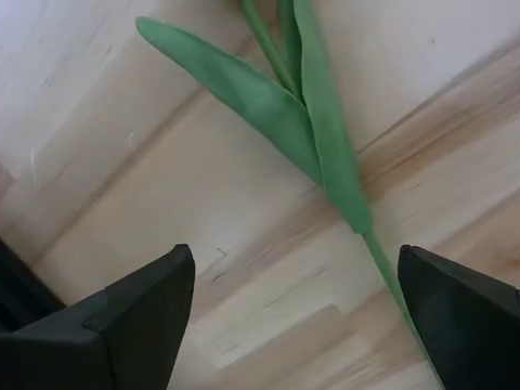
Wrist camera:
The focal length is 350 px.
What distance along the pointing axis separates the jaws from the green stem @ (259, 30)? Approximately 0.031 metres
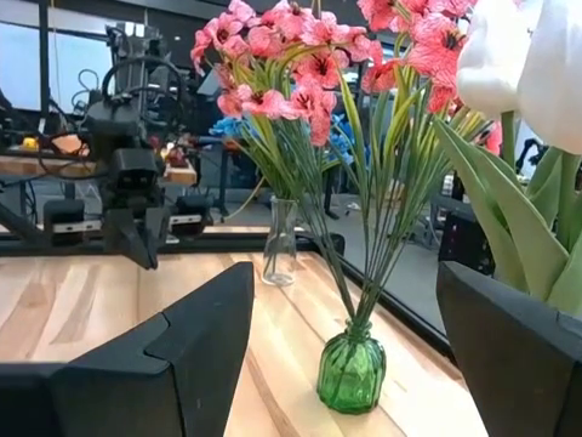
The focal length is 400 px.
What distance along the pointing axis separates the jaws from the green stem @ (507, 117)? Approximately 0.064 metres
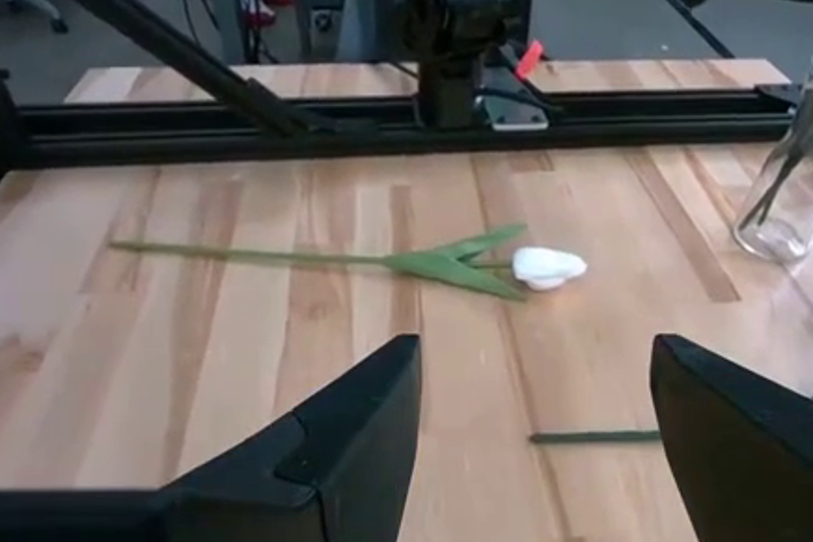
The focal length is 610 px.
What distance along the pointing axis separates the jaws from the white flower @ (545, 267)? Approximately 0.277 metres
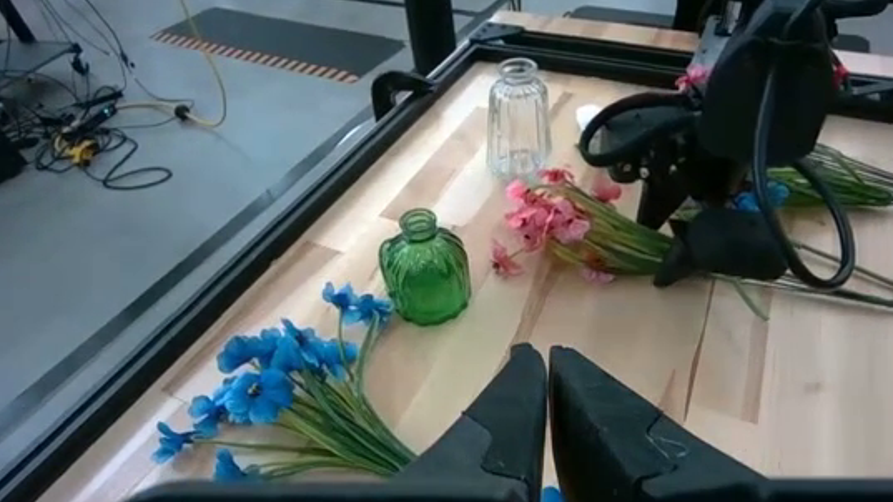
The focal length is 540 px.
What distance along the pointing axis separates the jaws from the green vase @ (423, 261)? Approximately 0.275 metres
